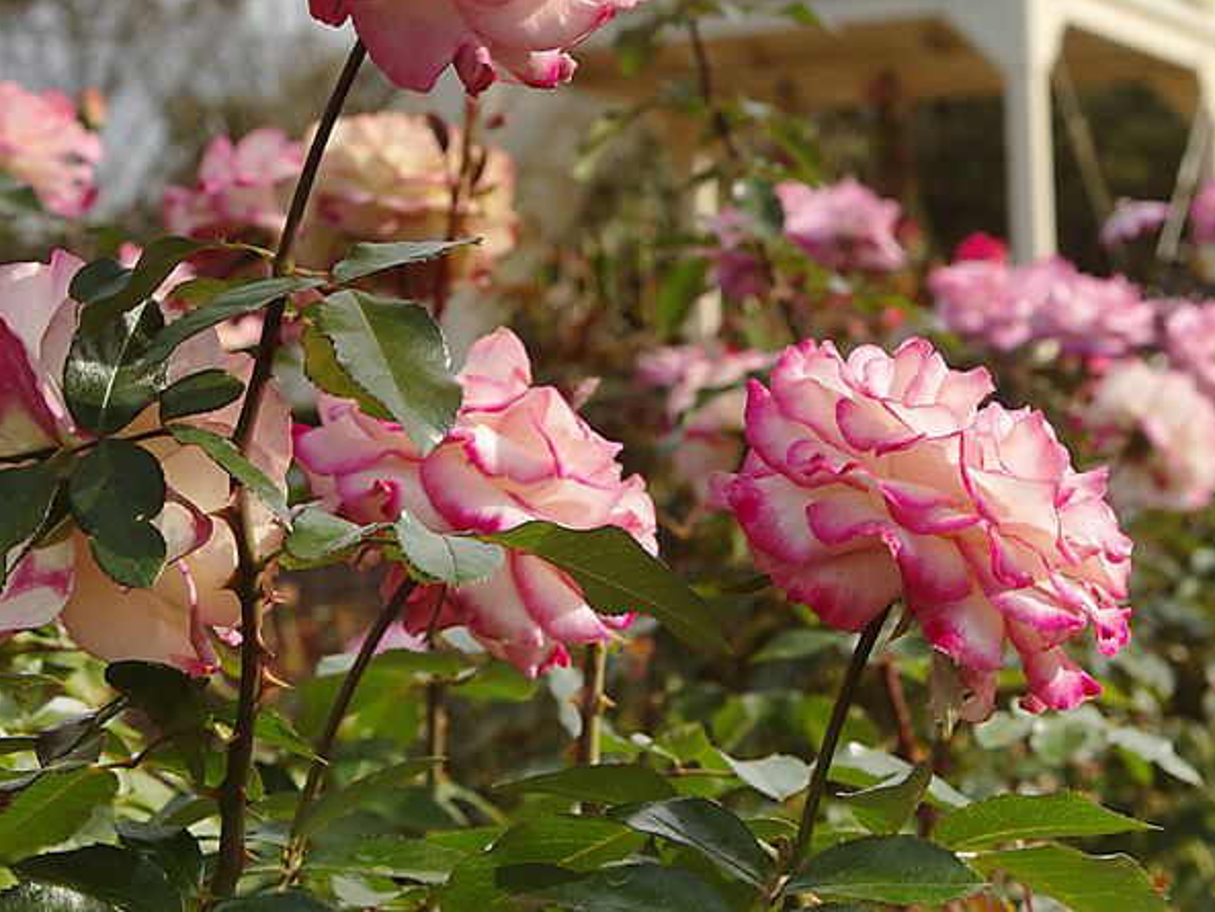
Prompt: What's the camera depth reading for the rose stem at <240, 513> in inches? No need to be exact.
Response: 26

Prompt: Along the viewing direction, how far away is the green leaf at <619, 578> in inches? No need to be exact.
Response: 26

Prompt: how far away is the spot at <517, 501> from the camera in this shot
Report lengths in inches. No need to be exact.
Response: 28

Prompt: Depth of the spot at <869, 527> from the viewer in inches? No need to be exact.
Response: 26

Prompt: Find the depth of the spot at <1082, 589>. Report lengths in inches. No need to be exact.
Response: 27

